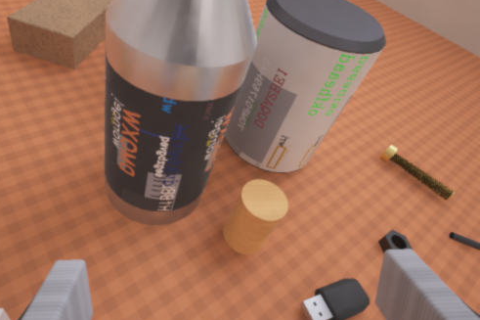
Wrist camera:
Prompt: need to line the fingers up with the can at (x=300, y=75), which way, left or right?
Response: right

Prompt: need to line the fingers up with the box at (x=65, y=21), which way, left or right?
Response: left

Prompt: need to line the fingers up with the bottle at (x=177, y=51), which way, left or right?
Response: left

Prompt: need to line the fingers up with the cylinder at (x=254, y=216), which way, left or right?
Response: right

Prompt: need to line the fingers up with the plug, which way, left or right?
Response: right

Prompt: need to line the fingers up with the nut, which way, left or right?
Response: right

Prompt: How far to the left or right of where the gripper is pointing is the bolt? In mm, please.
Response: right 169 millimeters

